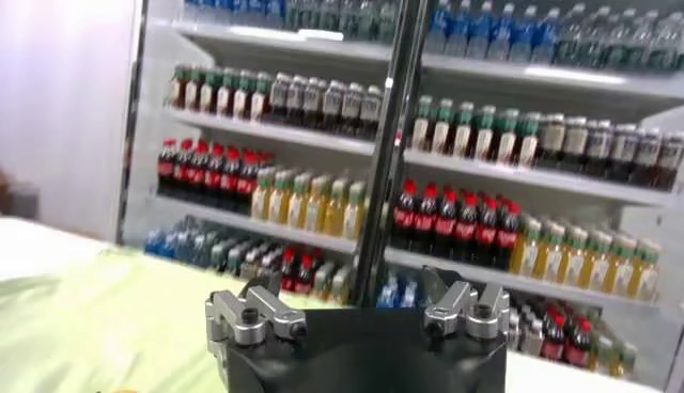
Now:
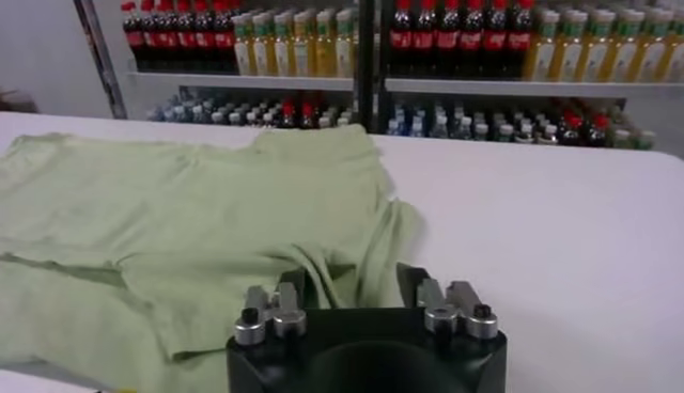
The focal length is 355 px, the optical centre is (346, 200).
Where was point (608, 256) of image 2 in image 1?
out of view
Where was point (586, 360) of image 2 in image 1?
out of view
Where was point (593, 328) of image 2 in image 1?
out of view
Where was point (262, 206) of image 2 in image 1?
hidden
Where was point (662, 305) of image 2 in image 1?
out of view
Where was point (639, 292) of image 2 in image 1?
out of view
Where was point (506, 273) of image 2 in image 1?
out of view
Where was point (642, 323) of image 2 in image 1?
out of view
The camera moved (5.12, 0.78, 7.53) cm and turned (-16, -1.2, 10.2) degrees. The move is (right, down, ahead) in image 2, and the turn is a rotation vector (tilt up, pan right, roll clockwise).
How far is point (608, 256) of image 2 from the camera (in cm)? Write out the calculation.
In image 1: out of view, so can't triangulate
Depth ≈ 30.3 cm
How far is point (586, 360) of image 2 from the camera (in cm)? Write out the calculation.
In image 1: out of view, so can't triangulate
Depth ≈ 22.2 cm
